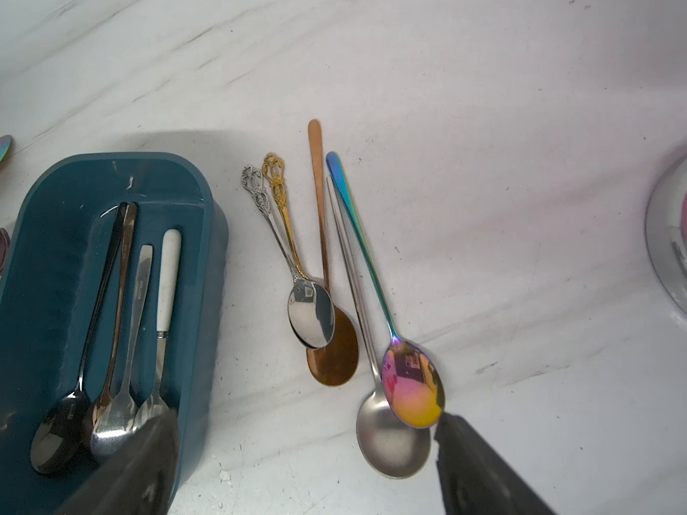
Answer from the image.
Would a block dropped immediately to the image-right of the slim black metal spoon at <57, 437> crowd the space between the slim black metal spoon at <57, 437> and the silver spoon at <310, 305>?
Answer:
Yes
If someone looked at this image through the back of the sheet, on which side of the slim black metal spoon at <57, 437> would they see the silver spoon at <310, 305>, left or right?
Answer:
Left
In OpenGL-style texture coordinates with v = 0 at the bottom of the image, which has the greater v, the silver spoon at <310, 305> or the slim black metal spoon at <57, 437>?
Answer:
The silver spoon
Would the centre of the photo get closer to the dark teal storage box at <50, 279> if the dark teal storage box at <50, 279> were nudged slightly rightward?
Answer:
Yes
Reading the photo as a north-up map, which of the silver spoon at <310, 305> or the slim black metal spoon at <57, 437> would you reach first when walking in from its northern edge?
Answer:
The silver spoon
